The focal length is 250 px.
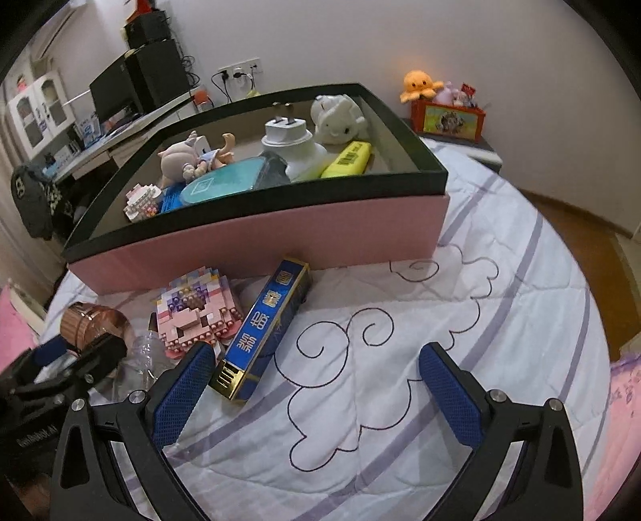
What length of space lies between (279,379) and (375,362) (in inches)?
1.88

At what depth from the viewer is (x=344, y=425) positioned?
0.096 m

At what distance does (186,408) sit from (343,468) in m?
0.071

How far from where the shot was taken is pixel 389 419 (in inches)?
3.70

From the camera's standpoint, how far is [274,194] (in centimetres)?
10.6

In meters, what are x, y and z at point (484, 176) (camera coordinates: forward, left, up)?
(0.183, -0.161, 0.094)

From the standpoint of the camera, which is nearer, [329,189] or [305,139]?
[329,189]

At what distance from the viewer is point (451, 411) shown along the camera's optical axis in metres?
0.070

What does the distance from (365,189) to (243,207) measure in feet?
0.187

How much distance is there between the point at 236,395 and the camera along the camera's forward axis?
0.099m

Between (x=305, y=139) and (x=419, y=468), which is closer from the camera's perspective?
(x=419, y=468)

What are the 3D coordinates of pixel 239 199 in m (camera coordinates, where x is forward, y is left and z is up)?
(0.106, 0.035, 0.035)

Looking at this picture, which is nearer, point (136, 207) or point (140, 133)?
point (136, 207)

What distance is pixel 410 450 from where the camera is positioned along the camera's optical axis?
0.273 ft

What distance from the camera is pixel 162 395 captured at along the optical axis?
0.063 meters

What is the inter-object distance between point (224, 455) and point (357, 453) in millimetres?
64

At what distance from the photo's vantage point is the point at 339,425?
96 millimetres
